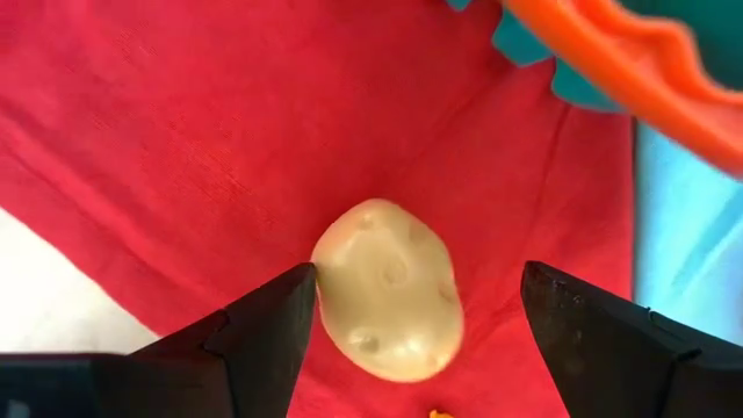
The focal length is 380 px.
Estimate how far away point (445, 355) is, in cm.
10.7
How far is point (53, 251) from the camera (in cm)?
11.5
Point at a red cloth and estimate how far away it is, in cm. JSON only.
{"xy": [174, 138], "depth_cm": 11.7}
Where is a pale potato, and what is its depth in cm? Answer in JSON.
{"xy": [389, 289], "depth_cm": 10.5}
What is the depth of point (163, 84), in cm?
11.5
